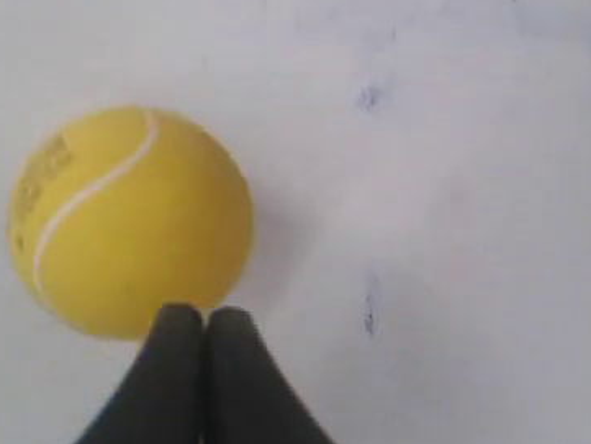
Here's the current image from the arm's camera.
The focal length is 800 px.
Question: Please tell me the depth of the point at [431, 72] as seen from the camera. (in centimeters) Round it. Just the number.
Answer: 25

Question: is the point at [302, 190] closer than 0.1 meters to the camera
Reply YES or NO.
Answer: NO

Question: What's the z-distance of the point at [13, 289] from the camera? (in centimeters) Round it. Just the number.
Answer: 22

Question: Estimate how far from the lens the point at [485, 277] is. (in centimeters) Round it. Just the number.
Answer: 26

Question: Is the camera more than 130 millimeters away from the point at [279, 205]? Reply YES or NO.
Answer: YES

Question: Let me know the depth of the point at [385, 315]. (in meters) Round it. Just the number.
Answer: 0.25

